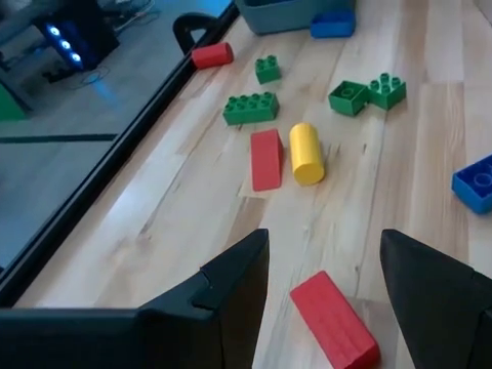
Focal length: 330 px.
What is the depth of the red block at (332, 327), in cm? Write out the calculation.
Physical span ≈ 2.9 cm
Endpoints: (317, 338), (356, 312)
Apparent span = sqrt((356 - 317)^2 + (338 - 312)^2) = 47 px
Depth = focal length * physical span / apparent span = 330 * 2.9 / 47 = 20.4 cm
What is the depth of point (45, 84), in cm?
321.5
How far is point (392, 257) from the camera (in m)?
0.096
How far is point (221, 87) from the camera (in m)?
0.495
